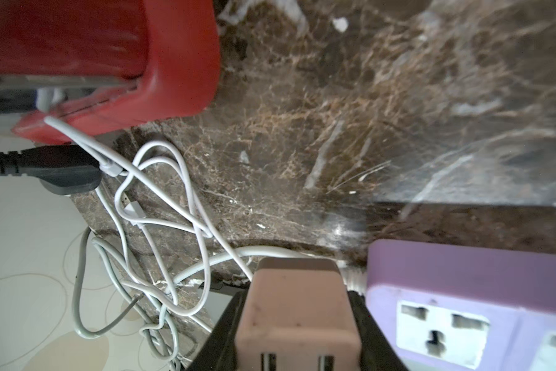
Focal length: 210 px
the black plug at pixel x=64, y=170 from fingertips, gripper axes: left: 17.3 centimetres / up: 2.7 centimetres / forward: 8.2 centimetres
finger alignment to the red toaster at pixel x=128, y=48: left: 5.9 centimetres / up: 9.6 centimetres
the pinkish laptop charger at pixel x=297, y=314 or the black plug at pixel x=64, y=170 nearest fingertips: the pinkish laptop charger
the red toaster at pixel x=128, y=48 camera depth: 7.4 centimetres
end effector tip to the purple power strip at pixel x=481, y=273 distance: 8.1 centimetres
